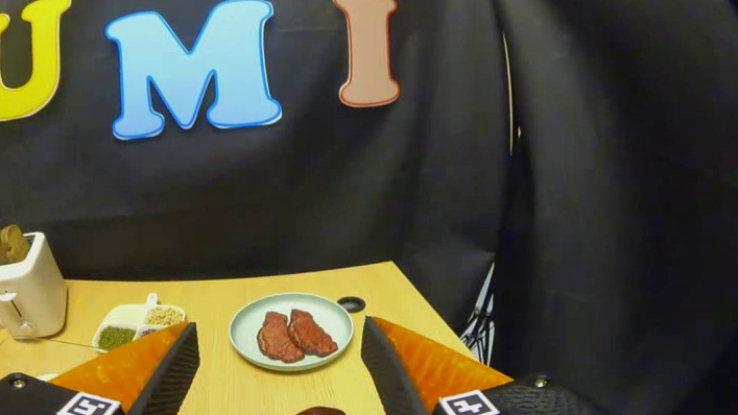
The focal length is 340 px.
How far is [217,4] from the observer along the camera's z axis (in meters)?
0.51

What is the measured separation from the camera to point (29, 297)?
314 mm

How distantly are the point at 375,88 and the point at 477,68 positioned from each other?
9.99 inches

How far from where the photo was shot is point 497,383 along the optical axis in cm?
9.4

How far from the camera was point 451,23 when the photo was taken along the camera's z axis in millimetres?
678

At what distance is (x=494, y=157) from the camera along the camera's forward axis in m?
0.74

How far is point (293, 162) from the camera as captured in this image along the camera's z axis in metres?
0.68

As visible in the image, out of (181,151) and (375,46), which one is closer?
(181,151)

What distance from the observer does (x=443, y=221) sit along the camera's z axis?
813 mm

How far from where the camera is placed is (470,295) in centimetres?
84.5

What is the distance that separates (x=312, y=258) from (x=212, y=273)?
0.24 m

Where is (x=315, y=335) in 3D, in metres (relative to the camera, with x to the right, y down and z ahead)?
(-0.072, 0.228, 0.486)

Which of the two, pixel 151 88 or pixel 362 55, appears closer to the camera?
pixel 151 88

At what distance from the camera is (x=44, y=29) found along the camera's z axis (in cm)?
34.1

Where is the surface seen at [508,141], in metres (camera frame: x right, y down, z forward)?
(0.333, -0.162, 0.717)

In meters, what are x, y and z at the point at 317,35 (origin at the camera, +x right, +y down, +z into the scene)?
(-0.088, -0.406, 0.611)

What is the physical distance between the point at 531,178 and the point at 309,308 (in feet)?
1.76

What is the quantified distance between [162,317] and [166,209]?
0.26 metres

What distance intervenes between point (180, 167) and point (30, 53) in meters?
0.48

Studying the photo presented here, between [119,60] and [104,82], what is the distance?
0.06 m

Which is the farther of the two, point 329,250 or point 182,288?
point 329,250
